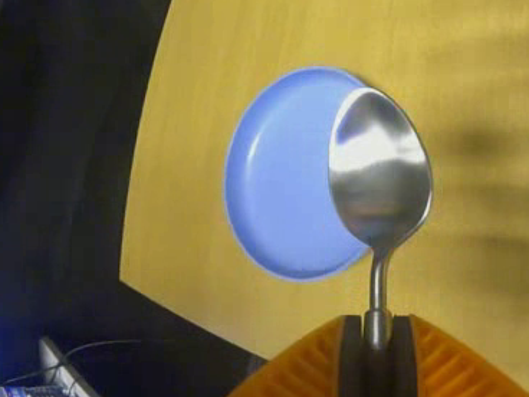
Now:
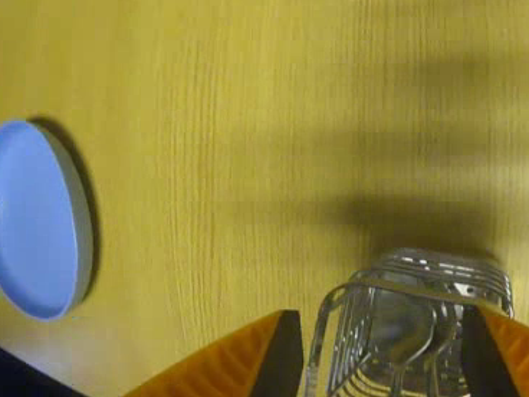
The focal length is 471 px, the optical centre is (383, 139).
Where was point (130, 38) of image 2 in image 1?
[451, 0]
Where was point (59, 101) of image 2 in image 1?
[356, 56]
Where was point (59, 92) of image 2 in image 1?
[356, 48]
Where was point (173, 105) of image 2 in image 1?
[512, 59]
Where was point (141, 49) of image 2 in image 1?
[468, 10]
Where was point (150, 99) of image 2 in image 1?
[482, 54]
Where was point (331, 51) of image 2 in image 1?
out of view
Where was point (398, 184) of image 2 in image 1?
out of view
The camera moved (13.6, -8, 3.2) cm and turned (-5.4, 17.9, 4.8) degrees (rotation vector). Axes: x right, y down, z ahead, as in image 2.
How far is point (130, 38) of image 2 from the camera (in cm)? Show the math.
Same point in image 1: (451, 0)
Lens distortion: too large to triangulate
Estimated depth ≈ 34.6 cm
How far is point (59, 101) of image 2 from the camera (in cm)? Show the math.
Same point in image 1: (356, 56)
Lens distortion: too large to triangulate
Estimated depth ≈ 37.0 cm
